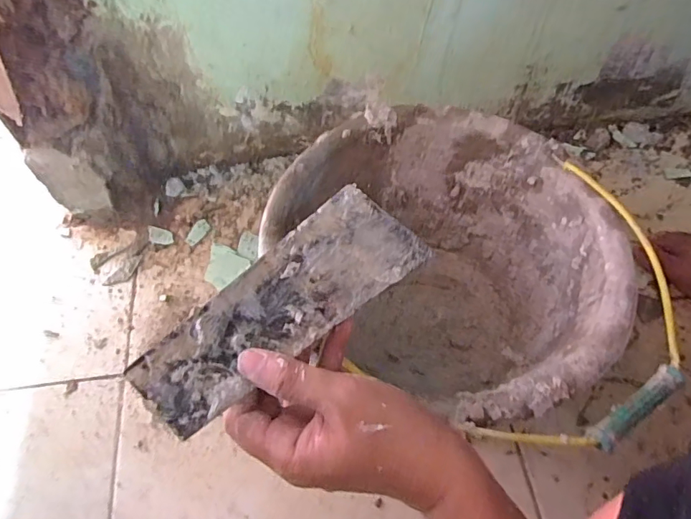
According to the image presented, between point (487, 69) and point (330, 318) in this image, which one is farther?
point (487, 69)

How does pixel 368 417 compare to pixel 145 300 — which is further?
pixel 145 300

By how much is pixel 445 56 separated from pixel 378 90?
8.8 cm

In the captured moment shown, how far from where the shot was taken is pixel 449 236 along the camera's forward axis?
554mm

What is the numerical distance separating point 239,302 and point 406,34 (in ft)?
1.306

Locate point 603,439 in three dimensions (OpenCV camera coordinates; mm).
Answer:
(157, 109, 296)

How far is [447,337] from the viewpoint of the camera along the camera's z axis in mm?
540

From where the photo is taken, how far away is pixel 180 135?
23.99 inches

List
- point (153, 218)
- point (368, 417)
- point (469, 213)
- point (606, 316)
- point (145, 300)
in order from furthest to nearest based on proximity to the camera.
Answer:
1. point (153, 218)
2. point (145, 300)
3. point (469, 213)
4. point (606, 316)
5. point (368, 417)

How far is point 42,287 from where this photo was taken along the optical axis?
0.600m

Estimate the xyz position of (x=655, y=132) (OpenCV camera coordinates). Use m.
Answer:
(0.455, -0.187, 0.713)

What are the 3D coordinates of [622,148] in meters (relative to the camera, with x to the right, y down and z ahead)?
(0.398, -0.160, 0.698)

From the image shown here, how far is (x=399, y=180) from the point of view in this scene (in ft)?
1.636

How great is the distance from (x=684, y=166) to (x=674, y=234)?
13.5cm

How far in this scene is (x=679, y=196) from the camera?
2.158ft

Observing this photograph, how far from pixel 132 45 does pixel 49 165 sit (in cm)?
17.2

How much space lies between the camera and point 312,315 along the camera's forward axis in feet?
1.013

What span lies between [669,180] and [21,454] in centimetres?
85.4

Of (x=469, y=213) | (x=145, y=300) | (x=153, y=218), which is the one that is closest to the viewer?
(x=469, y=213)

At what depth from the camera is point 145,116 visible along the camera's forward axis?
0.562 metres

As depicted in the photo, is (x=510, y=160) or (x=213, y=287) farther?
(x=213, y=287)

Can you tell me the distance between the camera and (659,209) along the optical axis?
25.36 inches

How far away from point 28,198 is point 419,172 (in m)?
0.520
